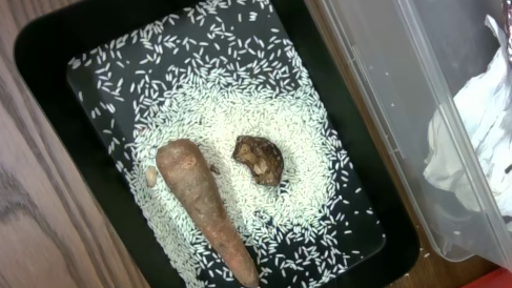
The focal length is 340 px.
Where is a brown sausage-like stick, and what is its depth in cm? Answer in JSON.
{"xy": [182, 163], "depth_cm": 23.3}
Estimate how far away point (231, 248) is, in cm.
25.5
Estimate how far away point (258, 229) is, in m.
0.28
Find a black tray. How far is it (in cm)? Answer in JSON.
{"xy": [79, 27], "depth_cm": 22.9}
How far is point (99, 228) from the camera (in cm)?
25.6
